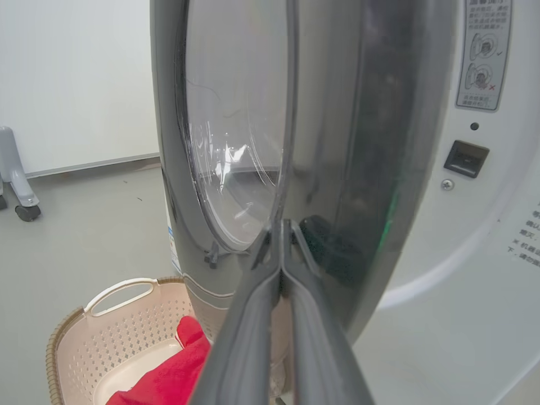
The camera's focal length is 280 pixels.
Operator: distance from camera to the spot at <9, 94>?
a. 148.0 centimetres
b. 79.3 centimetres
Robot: b. 79.3 centimetres
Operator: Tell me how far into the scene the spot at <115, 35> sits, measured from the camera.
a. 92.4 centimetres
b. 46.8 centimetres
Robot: a. 92.4 centimetres
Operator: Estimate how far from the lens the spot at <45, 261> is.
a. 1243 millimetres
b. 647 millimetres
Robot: b. 647 millimetres
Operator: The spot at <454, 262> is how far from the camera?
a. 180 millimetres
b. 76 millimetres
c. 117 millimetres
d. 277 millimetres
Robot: a. 180 millimetres
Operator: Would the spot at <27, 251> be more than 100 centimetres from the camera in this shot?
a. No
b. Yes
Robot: a. No
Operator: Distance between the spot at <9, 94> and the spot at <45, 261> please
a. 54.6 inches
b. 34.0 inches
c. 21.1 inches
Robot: c. 21.1 inches
